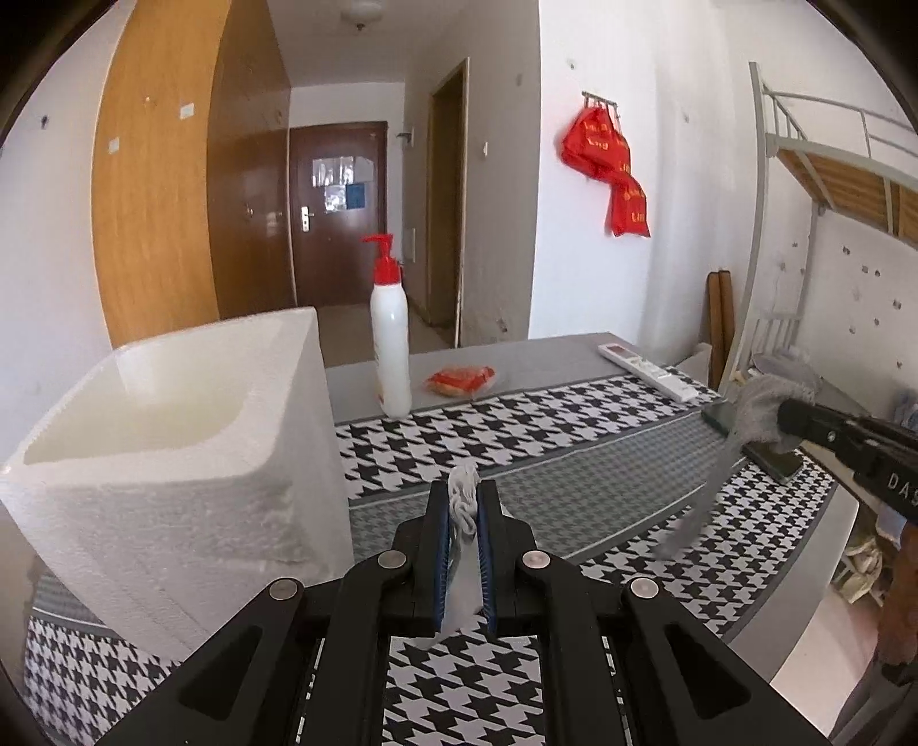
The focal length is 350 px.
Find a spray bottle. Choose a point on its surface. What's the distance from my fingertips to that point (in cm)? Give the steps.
Where the fingertips would meet: pixel (460, 491), depth ≈ 13.1 cm
Spray bottle: pixel (387, 301), depth ≈ 33.7 cm
Forward = object depth - fingertip depth = 33.7 - 13.1 = 20.6 cm
Right of the fingertips ≈ -7.3 cm
Down from the fingertips ≈ -13.2 cm
Distance = sqrt(forward^2 + right^2 + down^2) = sqrt(20.6^2 + (-7.3)^2 + (-13.2)^2) = 25.5 cm
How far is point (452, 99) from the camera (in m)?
1.93
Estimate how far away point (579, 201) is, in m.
1.27
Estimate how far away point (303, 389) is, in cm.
15.0
